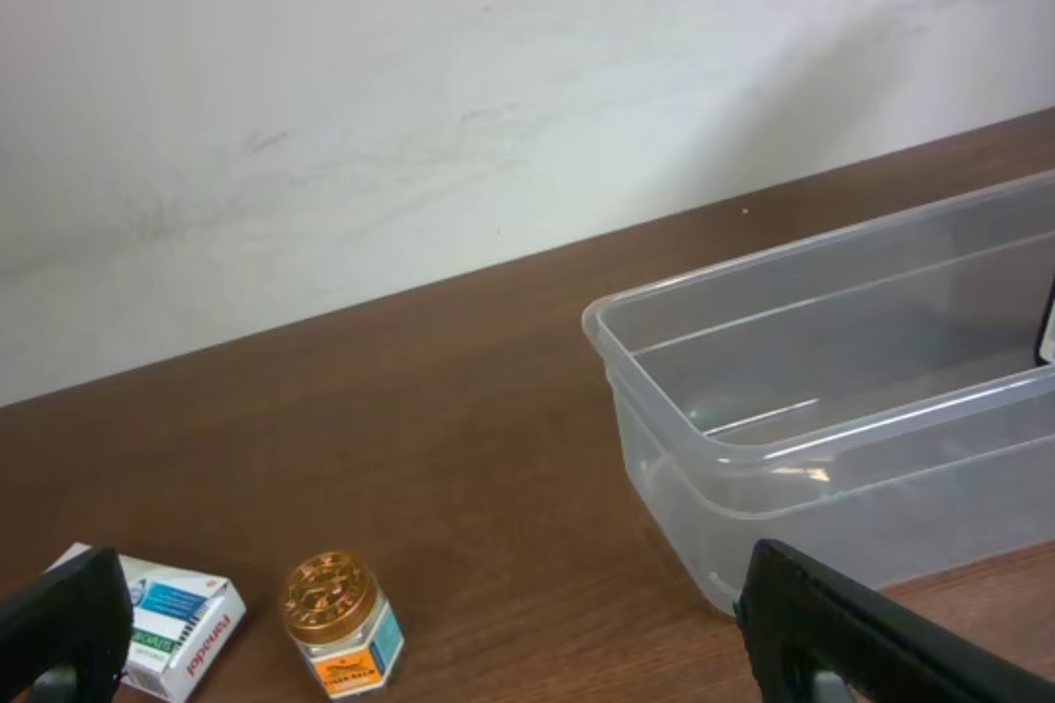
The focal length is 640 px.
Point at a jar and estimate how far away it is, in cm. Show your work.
Pixel: (337, 608)
Endpoints: (300, 648), (385, 600)
Size in the image = √((385 - 300)² + (648 - 600)²) = 98 px
Actual size ≈ 3.8 cm
Distance from the camera = focal length × actual size / size in the image = 640 × 3.8 / 98 = 24.8 cm
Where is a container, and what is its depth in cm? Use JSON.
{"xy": [837, 399], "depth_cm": 35.4}
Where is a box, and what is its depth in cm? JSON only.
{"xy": [186, 602], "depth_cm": 30.1}
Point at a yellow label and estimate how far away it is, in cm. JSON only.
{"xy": [350, 672], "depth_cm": 26.2}
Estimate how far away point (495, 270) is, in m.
0.625
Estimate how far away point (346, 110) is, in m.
0.550
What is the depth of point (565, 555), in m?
0.314
